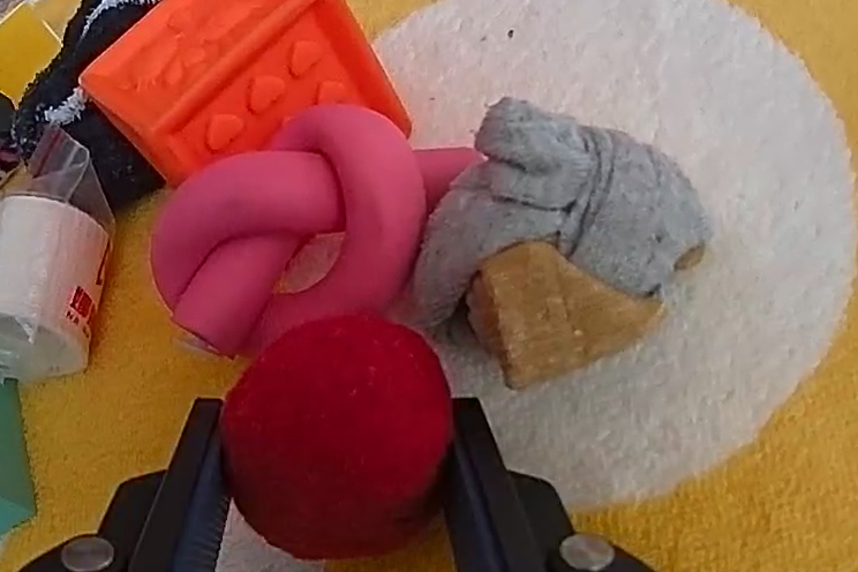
Query: is the red felt ball over 0.074 m wide
Result: no
Query: What distance is there between the red felt ball @ (337,420) and the orange embossed cube @ (247,45)? Answer in a sentence.
Result: The red felt ball @ (337,420) and the orange embossed cube @ (247,45) are 0.080 m apart.
Query: Nearer to camera: the pink knotted tube, or the red felt ball? Answer in a sentence.
Result: In this photo, of the pink knotted tube and the red felt ball, the one closer to the camera is the red felt ball.
